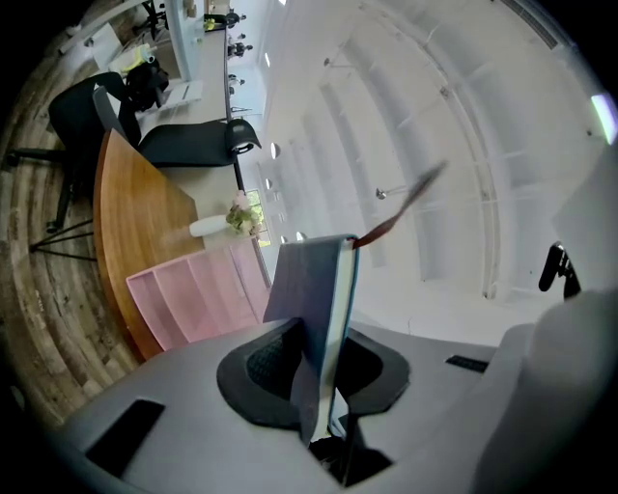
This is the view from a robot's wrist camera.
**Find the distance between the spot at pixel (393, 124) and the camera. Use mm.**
About 1919 millimeters

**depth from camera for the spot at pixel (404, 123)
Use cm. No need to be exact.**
About 178 centimeters

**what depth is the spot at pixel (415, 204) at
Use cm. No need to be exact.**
About 209 centimeters

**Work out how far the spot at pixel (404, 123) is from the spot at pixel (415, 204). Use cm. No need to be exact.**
About 143 centimeters

